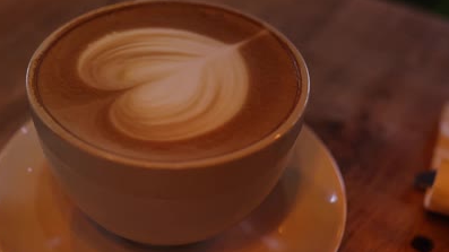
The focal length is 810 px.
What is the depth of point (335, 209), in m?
0.34
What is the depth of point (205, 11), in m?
0.38
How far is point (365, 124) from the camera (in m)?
0.43
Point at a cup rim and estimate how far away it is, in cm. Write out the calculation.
Pixel: (149, 163)
Opposite edges: (27, 90), (305, 102)
Size in the image = √((305 - 27)² + (102 - 90)²) = 278 px
Real size ≈ 10.4 cm
Distance from the camera = focal length × real size / size in the image = 810 × 10.4 / 278 = 30.3 cm
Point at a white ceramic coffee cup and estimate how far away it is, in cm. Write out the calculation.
Pixel: (163, 182)
Opposite edges: (50, 166), (278, 175)
Size in the image = √((278 - 50)² + (175 - 166)²) = 228 px
Real size ≈ 8.5 cm
Distance from the camera = focal length × real size / size in the image = 810 × 8.5 / 228 = 30.2 cm
